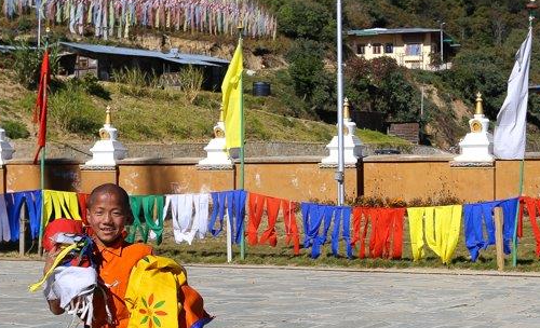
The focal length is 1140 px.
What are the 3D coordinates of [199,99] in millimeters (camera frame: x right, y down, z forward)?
(-3637, -3298, 59092)

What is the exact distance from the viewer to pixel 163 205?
2306 cm

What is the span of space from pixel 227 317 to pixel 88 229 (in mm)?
7568

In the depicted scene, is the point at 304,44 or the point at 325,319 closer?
the point at 325,319

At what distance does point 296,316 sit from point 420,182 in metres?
16.2

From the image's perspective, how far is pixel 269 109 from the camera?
62.5m

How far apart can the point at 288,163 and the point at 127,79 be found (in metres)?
29.9

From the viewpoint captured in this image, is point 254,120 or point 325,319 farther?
point 254,120

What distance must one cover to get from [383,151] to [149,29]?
98.3ft

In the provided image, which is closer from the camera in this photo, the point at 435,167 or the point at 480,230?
the point at 480,230

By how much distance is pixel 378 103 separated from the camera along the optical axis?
71786mm

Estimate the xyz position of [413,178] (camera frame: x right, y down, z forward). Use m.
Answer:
(3.66, 0.37, 29.10)

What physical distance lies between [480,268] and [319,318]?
743 centimetres

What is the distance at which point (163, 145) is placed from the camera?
157ft

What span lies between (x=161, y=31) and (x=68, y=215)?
5346 cm

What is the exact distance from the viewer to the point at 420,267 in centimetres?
2042

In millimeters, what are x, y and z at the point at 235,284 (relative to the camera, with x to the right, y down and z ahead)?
(-531, 1878, 17739)

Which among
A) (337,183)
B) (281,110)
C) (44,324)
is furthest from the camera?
(281,110)

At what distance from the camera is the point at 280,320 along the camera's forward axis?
12.8 metres

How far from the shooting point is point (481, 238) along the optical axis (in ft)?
65.7

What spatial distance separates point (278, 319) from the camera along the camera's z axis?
12864 millimetres

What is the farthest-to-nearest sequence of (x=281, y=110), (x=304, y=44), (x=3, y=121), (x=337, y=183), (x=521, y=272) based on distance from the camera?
1. (x=304, y=44)
2. (x=281, y=110)
3. (x=3, y=121)
4. (x=337, y=183)
5. (x=521, y=272)

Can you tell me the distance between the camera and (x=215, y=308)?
559 inches
